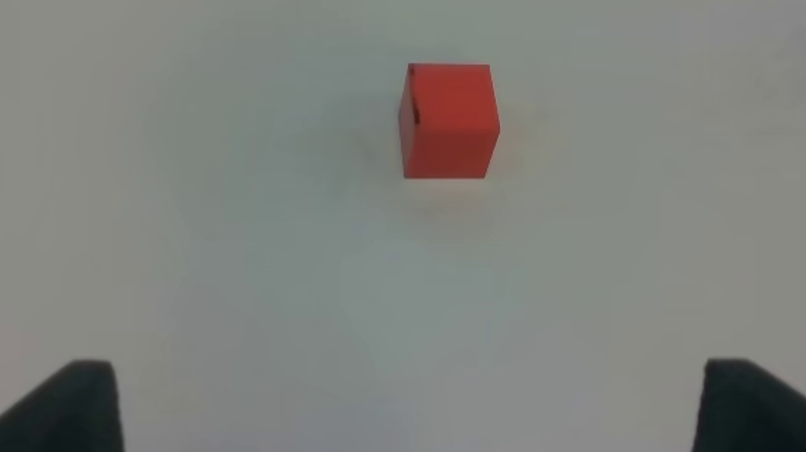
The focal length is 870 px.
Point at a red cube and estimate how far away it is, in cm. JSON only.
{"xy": [448, 112], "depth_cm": 39.3}
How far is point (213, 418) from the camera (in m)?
0.352
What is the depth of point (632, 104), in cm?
46.5
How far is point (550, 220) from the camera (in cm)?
41.9
